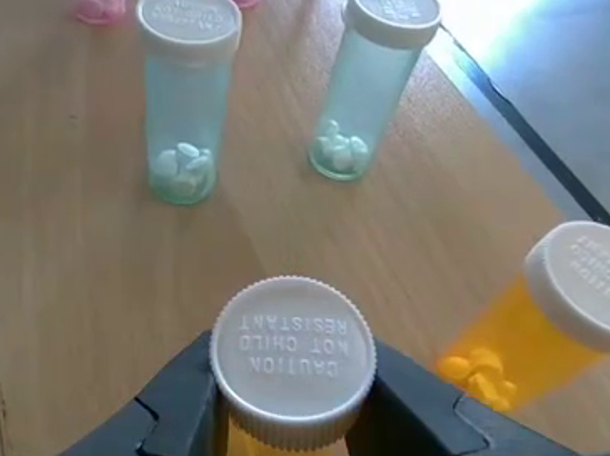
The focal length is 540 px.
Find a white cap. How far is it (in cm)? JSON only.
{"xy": [291, 376], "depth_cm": 8.2}
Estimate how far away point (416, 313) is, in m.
0.16
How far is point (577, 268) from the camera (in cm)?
10.3
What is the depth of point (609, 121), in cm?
187.3
